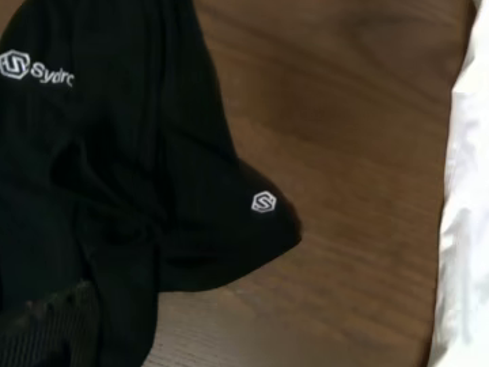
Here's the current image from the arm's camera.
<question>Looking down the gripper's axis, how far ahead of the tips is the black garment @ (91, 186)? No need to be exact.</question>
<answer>18 cm along the approach axis.</answer>
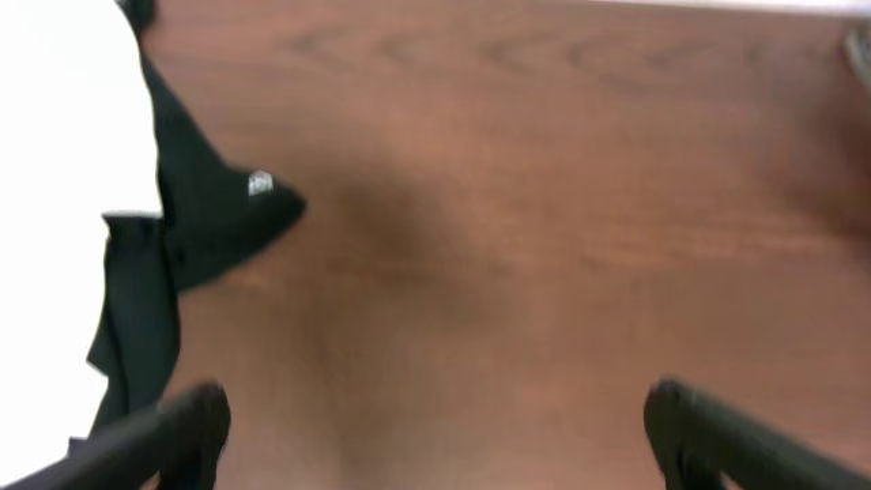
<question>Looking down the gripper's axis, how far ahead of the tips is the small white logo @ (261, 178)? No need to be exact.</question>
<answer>27 cm along the approach axis.</answer>
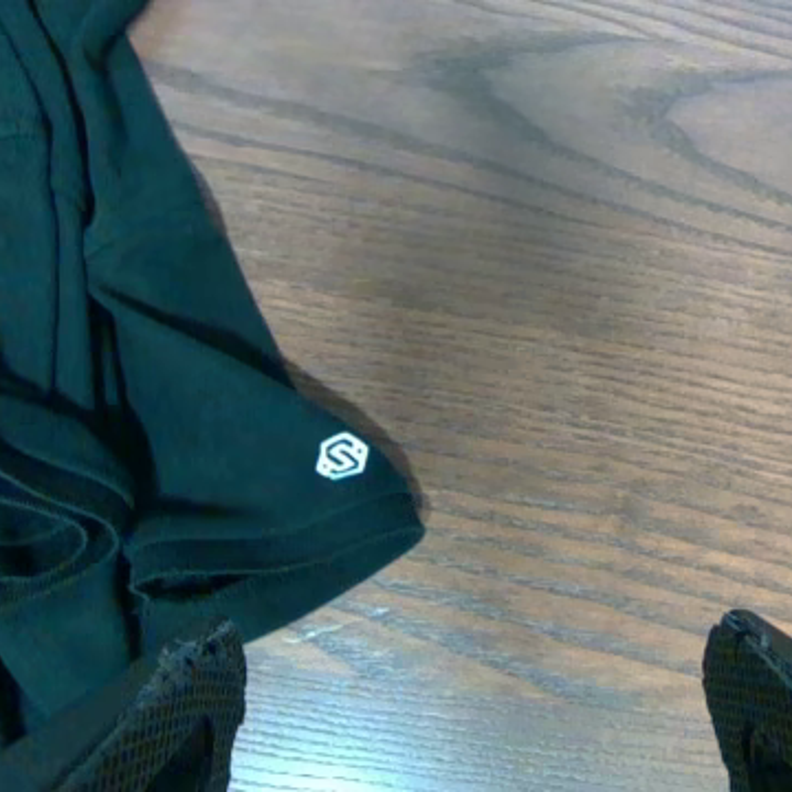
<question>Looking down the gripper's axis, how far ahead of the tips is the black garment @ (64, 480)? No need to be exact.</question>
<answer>12 cm along the approach axis.</answer>
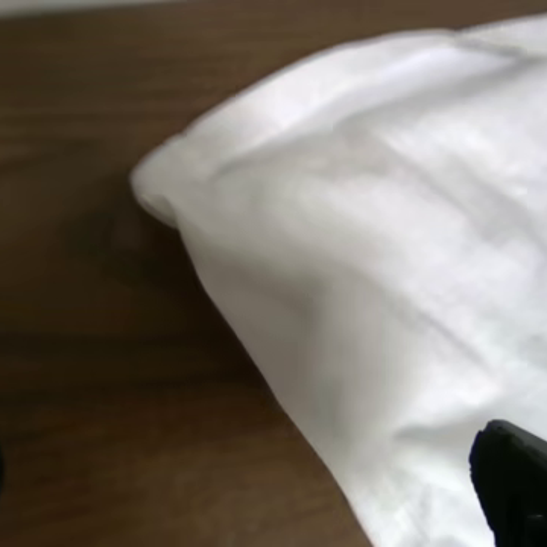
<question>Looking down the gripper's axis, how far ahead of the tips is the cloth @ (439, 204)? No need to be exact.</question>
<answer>12 cm along the approach axis.</answer>
